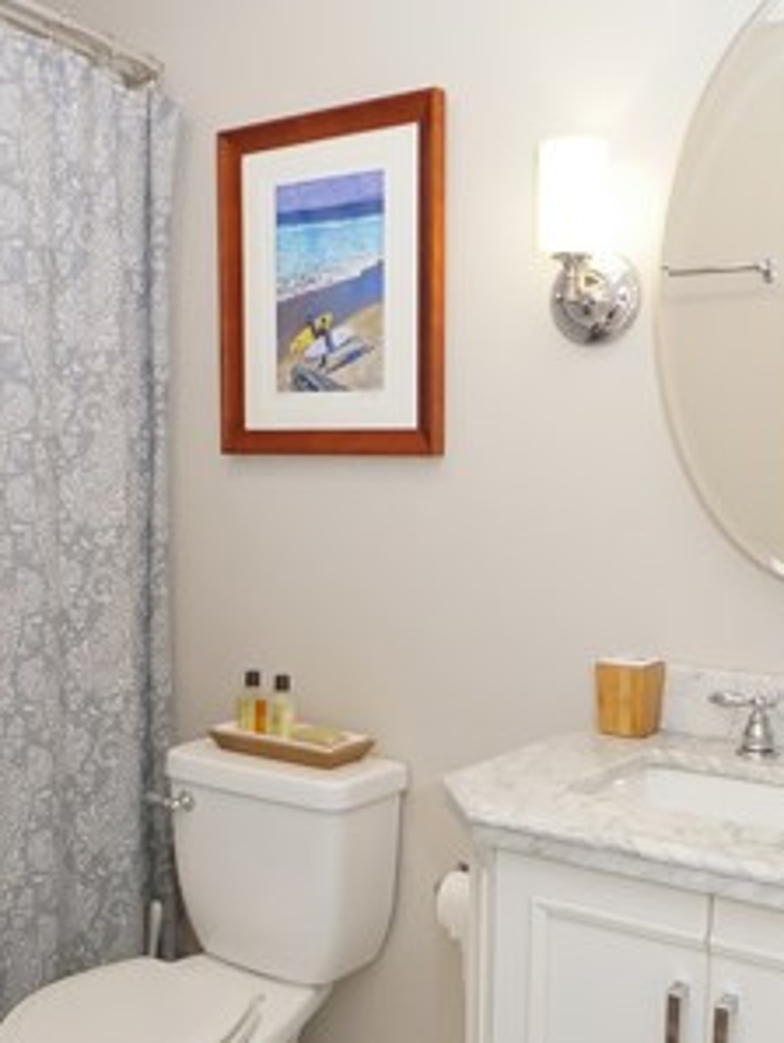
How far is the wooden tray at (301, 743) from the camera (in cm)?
207.2
